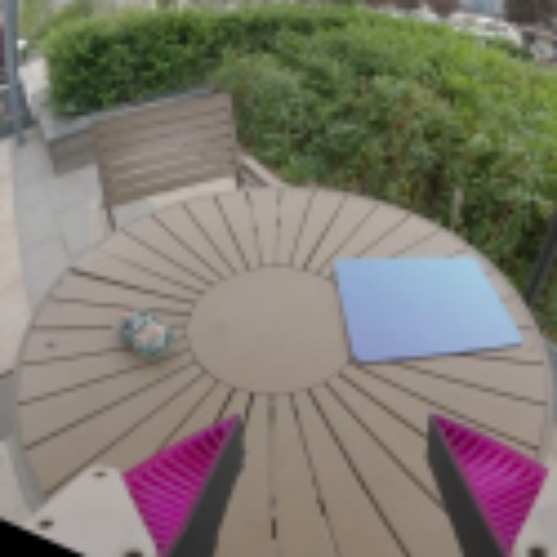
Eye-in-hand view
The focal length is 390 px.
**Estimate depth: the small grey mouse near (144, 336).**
Depth: 497 millimetres.

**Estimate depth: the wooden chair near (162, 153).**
Depth: 1179 millimetres.

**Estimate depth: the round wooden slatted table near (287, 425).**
Depth: 423 millimetres.

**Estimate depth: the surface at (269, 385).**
Depth: 465 millimetres.

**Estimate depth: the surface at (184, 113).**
Depth: 1171 millimetres.

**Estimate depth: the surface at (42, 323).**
Depth: 545 millimetres.

